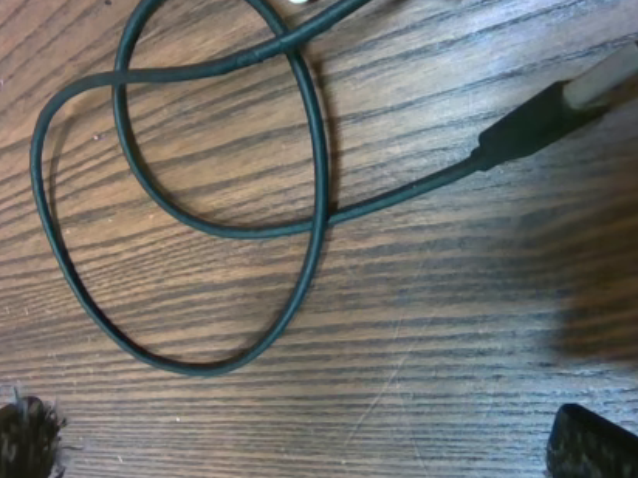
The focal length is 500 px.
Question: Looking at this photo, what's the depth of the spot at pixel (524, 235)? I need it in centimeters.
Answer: About 11.0cm.

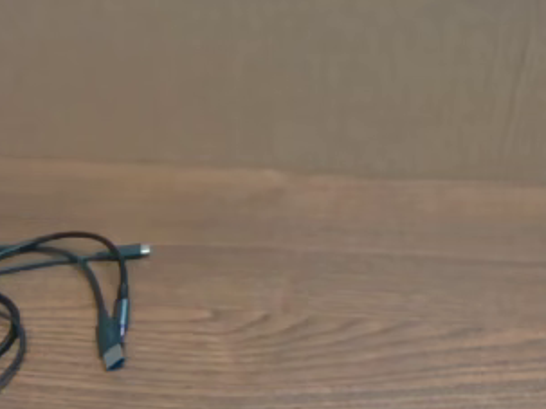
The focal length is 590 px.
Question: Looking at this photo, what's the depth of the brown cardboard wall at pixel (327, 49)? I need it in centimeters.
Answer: About 57.3cm.

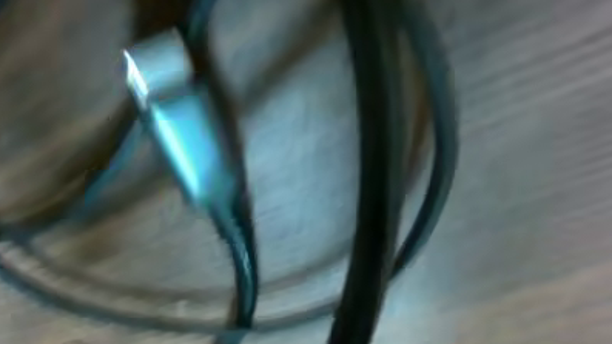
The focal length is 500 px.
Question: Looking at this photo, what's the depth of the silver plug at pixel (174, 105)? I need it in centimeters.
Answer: About 6.6cm.

